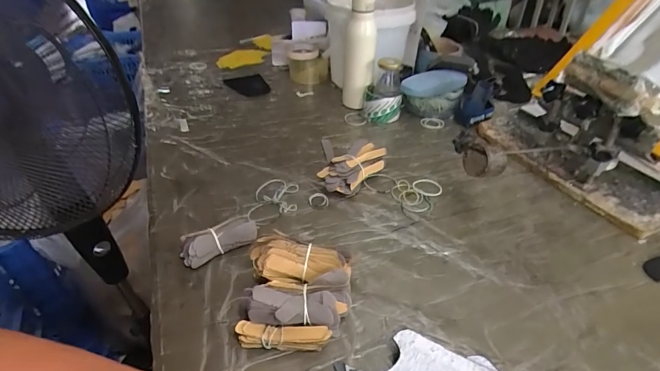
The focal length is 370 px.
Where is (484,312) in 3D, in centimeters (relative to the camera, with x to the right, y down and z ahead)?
(18.2, 15.0, 44.8)

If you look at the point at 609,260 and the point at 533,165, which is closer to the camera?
the point at 609,260

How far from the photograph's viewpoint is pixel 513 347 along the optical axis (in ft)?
1.363

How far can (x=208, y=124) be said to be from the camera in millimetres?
775

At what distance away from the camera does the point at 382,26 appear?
0.825m

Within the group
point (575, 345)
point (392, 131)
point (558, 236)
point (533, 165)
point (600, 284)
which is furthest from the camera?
point (392, 131)

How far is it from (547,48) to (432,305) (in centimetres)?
98.1

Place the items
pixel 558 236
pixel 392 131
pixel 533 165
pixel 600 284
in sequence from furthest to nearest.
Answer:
pixel 392 131 → pixel 533 165 → pixel 558 236 → pixel 600 284

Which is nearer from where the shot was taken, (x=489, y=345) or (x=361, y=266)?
(x=489, y=345)

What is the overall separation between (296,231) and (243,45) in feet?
2.885

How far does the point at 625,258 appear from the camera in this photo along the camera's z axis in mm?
517

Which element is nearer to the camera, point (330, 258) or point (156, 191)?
point (330, 258)

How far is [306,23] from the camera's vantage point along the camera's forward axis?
3.540ft

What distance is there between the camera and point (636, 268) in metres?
0.505

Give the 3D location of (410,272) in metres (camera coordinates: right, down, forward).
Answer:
(0.105, 0.114, 0.493)

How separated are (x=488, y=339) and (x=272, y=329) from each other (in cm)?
24.1

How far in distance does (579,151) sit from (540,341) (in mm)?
366

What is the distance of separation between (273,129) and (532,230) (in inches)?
20.04

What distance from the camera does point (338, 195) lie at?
60.2 centimetres

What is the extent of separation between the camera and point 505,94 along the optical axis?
0.926 metres

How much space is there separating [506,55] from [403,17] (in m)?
0.431

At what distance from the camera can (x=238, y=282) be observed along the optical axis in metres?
0.466

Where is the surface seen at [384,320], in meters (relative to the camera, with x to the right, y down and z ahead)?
(0.062, 0.157, 0.437)
